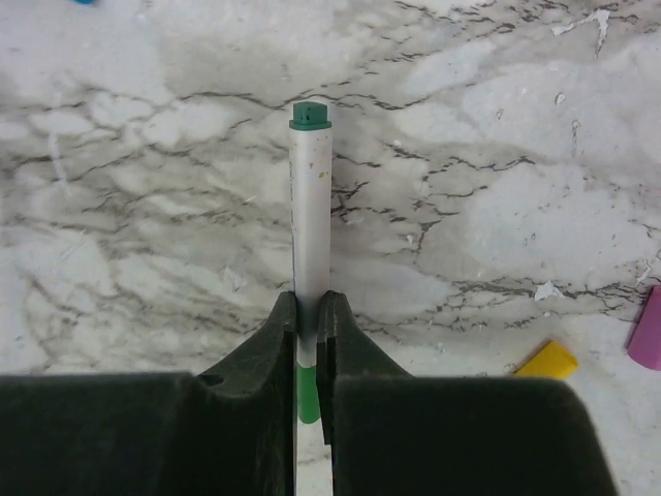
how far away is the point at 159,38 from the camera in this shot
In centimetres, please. 13.4 cm.
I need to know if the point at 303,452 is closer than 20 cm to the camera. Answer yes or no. Yes.
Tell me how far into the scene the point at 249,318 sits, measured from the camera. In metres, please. 0.173 m.
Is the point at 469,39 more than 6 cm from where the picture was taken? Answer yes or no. Yes.
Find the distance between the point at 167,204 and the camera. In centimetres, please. 15.7 cm.
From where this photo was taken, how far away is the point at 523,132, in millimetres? 134 mm.
